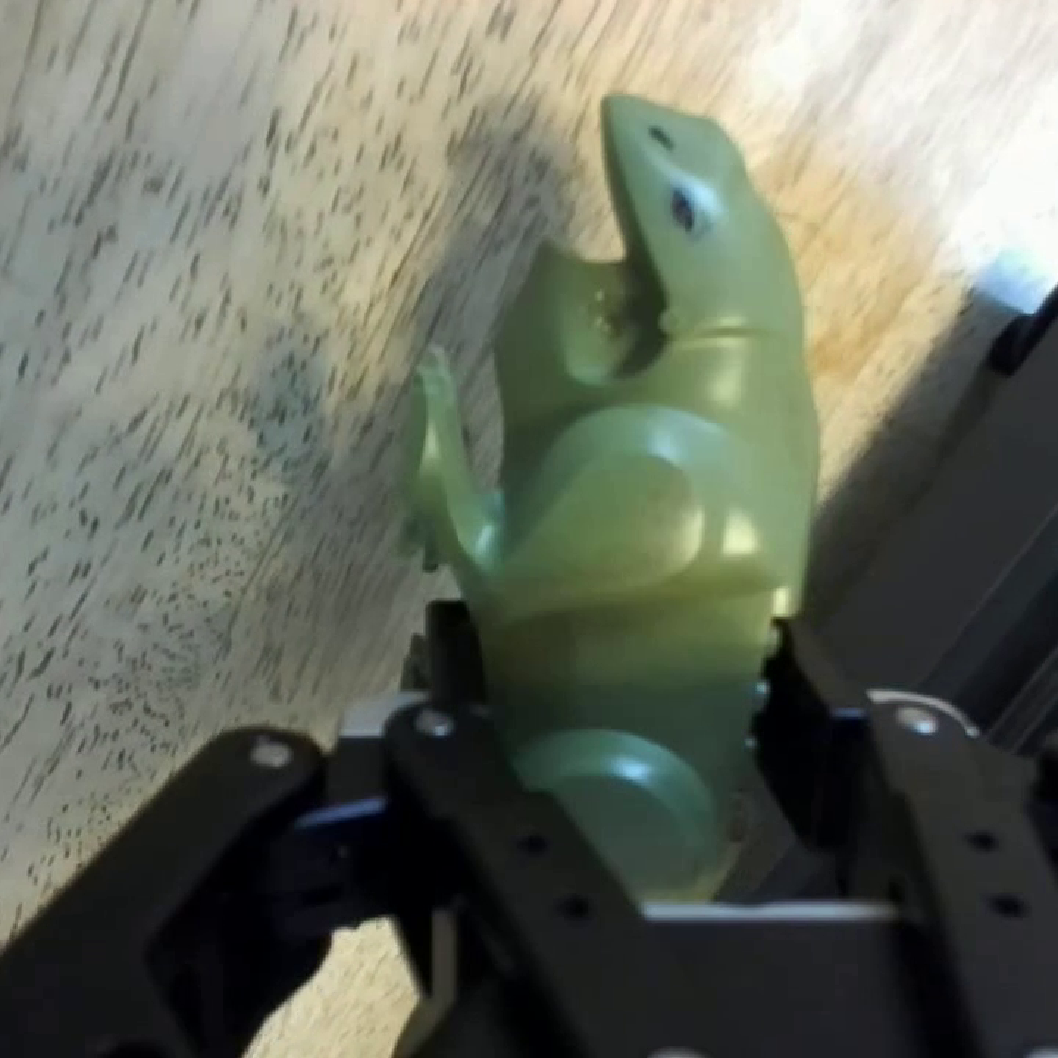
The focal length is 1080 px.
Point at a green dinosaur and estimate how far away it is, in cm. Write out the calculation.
Location: (623, 560)
Edges: (410, 482), (811, 507)
Span in pixels = sqrt((811 - 410)^2 + (507 - 482)^2) = 402 px
Real span ≈ 5.2 cm
Distance = focal length * real span / span in pixels = 1080 * 5.2 / 402 = 14.0 cm
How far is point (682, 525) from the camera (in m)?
0.130
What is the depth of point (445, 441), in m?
0.145
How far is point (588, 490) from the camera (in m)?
0.132
